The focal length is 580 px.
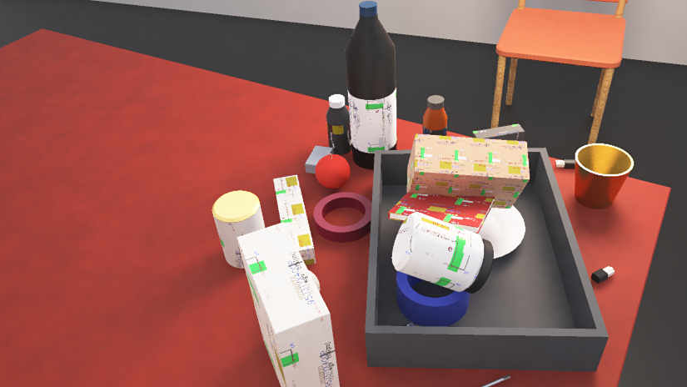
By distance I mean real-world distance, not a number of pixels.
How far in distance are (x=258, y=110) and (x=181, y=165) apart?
239mm

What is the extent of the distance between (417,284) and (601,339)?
27.3cm

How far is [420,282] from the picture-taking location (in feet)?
2.917

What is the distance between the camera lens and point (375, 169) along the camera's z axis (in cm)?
99.8

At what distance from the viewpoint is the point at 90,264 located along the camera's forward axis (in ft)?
3.197

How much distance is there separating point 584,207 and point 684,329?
99.1 centimetres

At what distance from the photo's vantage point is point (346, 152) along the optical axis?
1167mm

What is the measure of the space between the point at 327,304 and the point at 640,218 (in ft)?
1.791

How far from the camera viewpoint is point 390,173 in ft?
3.472

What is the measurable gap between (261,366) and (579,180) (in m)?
0.602

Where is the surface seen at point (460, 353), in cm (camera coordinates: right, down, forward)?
(15.3, 20.8, 74.9)

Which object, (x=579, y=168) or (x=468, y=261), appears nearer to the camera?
(x=468, y=261)

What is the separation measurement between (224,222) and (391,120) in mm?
377

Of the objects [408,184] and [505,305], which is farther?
[408,184]

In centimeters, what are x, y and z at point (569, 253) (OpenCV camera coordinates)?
(32.6, 8.6, 83.3)

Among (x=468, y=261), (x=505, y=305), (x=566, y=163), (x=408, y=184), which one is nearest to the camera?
(x=468, y=261)

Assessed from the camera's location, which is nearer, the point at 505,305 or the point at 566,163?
the point at 505,305

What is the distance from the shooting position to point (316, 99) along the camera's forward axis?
1.343 metres

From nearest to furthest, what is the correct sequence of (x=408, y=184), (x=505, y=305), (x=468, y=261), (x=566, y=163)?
(x=468, y=261) < (x=505, y=305) < (x=408, y=184) < (x=566, y=163)

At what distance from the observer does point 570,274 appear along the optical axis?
0.825 m

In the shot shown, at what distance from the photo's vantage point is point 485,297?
0.858 m

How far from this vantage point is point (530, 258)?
0.912m

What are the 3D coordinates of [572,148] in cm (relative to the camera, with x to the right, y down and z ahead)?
(96.1, -19.1, 241.9)
